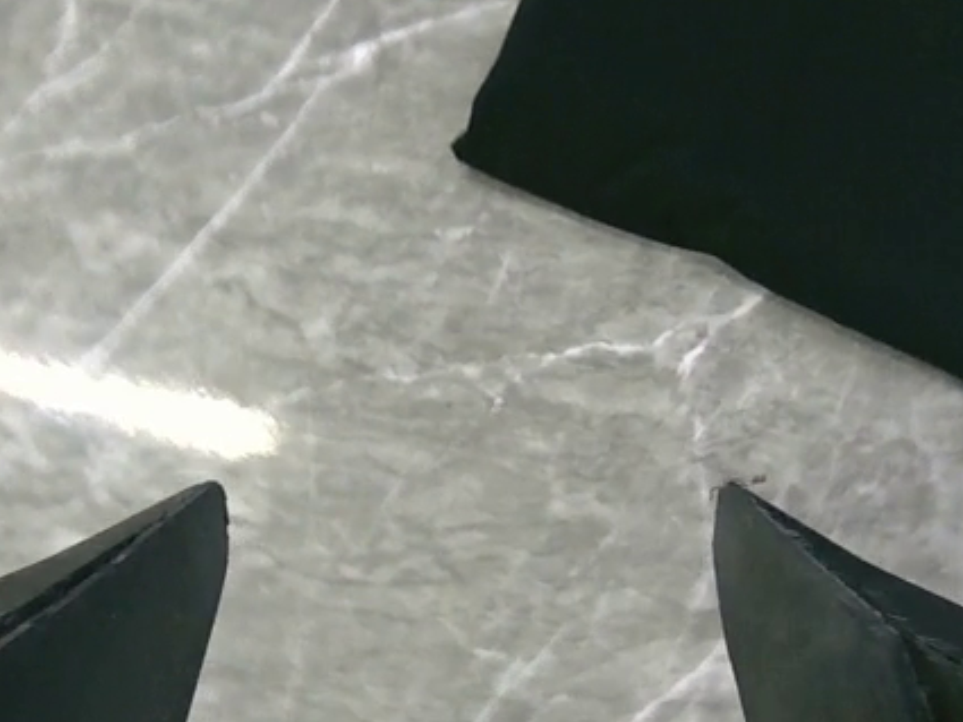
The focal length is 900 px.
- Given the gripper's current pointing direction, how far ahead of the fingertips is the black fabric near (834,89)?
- 29.3cm
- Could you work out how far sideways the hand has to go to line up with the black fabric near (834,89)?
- Right: 15.9cm
